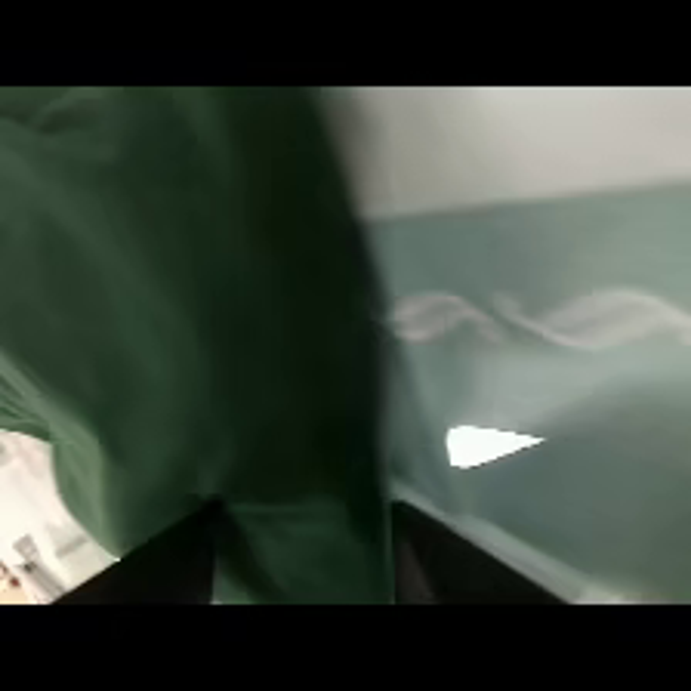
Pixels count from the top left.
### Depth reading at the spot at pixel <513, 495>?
6.1 inches

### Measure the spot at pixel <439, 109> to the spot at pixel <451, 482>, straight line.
3.4 inches

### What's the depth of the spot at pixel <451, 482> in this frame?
6.6 inches

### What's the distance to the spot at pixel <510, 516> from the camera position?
6.3 inches

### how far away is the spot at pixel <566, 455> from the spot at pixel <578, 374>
0.8 inches

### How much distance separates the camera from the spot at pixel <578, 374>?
5.0 inches

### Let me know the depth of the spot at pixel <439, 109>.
4.8 inches

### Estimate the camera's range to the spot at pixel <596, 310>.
4.7 inches

